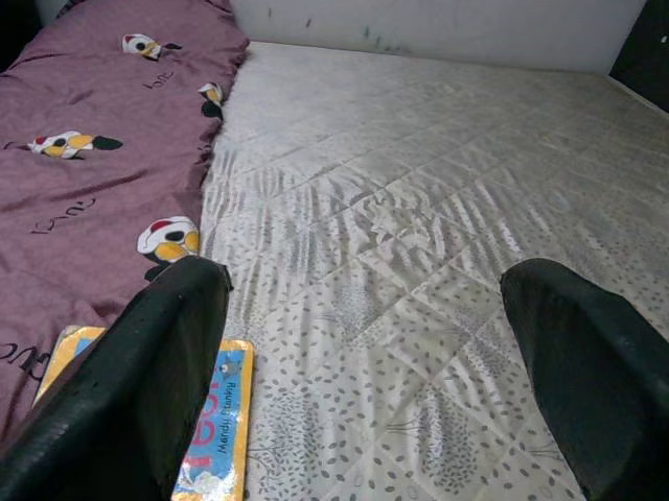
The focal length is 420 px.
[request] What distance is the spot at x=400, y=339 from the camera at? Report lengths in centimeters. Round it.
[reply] I'd estimate 51 centimeters.
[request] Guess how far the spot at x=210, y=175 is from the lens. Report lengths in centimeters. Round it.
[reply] Close to 74 centimeters.
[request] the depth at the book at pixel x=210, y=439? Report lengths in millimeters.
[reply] I'd say 391 millimeters.
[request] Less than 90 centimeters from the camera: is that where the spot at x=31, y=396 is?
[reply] yep
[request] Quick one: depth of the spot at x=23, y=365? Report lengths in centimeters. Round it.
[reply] It's about 38 centimeters away.
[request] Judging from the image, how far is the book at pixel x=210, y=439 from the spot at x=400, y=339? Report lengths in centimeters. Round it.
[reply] Best guess: 24 centimeters.
